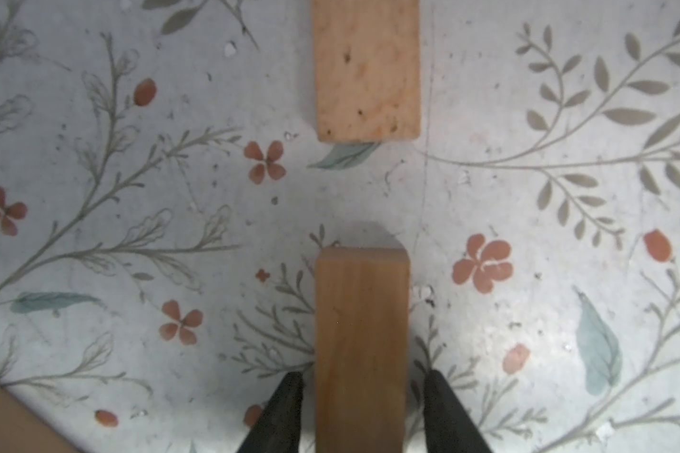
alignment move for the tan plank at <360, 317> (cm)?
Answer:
0.0 centimeters to the left and 2.8 centimeters up
